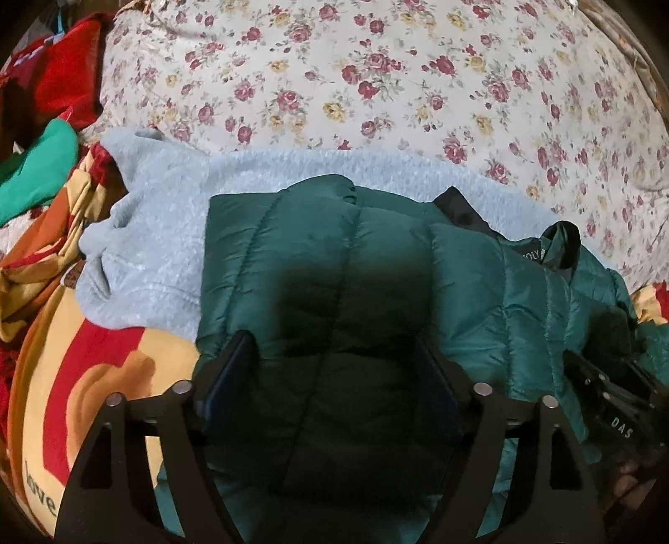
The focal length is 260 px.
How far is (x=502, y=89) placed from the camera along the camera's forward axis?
20.1 cm

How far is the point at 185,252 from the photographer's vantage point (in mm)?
157

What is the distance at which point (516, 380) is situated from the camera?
0.102 metres

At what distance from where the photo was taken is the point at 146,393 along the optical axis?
4.67 inches

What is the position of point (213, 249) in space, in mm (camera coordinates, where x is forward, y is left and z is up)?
(130, 64, 14)

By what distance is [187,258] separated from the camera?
155 millimetres

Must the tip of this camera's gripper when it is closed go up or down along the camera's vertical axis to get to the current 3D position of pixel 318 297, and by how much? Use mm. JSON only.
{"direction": "up", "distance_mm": 24}

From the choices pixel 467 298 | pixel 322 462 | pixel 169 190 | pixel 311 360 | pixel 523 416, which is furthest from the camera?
pixel 169 190

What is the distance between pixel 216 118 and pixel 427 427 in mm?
360

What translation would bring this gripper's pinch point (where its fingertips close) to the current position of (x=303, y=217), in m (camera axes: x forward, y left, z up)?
(0.012, 0.015, 0.067)

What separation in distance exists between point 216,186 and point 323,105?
0.484ft

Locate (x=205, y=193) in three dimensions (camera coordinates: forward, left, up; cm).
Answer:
(21.3, 11.7, 7.6)

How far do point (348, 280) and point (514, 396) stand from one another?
10.8 centimetres

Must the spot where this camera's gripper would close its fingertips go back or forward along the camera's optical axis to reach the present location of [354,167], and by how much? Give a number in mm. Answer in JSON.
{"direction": "forward", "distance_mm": 103}

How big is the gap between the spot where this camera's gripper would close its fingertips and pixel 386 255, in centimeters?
5.3

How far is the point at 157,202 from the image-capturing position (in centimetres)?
22.1

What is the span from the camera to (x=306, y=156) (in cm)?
23.1

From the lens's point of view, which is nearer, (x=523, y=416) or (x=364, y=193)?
(x=523, y=416)

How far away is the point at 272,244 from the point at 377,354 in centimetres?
7.3

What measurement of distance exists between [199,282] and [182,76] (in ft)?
1.098

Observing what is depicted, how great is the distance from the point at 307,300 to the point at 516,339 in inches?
4.61

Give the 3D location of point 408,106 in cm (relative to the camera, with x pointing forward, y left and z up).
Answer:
(23.3, -8.5, 18.5)

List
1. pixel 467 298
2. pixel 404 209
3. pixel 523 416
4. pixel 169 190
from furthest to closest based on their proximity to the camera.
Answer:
pixel 169 190, pixel 404 209, pixel 467 298, pixel 523 416

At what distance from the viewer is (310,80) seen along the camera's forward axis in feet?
0.784

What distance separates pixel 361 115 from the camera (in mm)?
240

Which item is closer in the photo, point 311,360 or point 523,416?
point 523,416

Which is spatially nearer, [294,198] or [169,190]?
[294,198]
